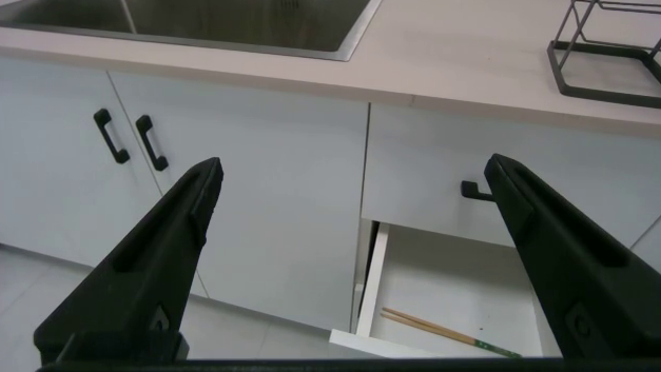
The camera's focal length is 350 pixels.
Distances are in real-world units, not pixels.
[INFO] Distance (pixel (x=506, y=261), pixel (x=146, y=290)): 765 millimeters
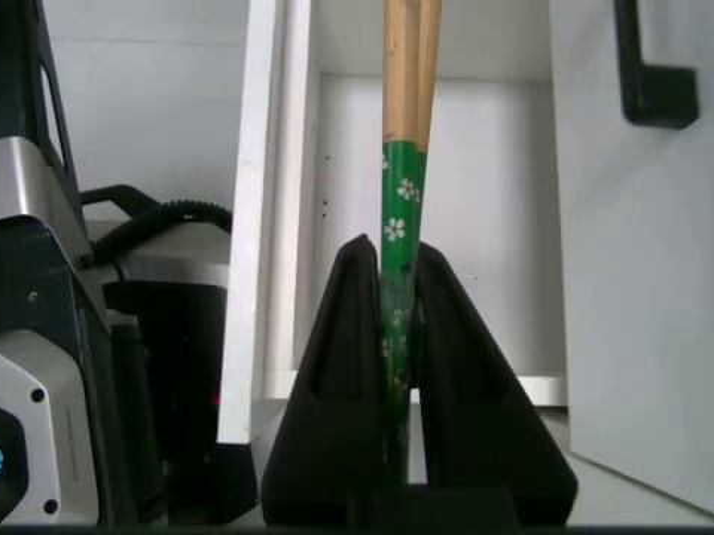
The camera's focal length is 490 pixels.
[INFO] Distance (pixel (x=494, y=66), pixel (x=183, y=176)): 601 millimeters
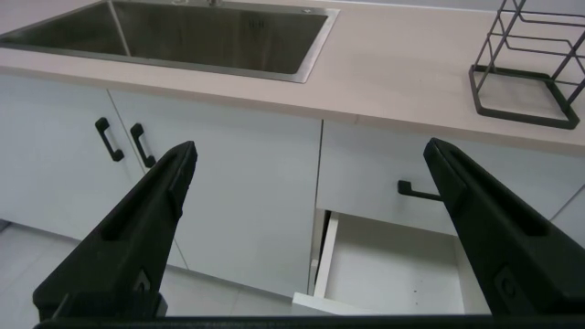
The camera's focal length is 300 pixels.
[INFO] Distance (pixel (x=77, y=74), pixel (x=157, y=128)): 157 millimeters
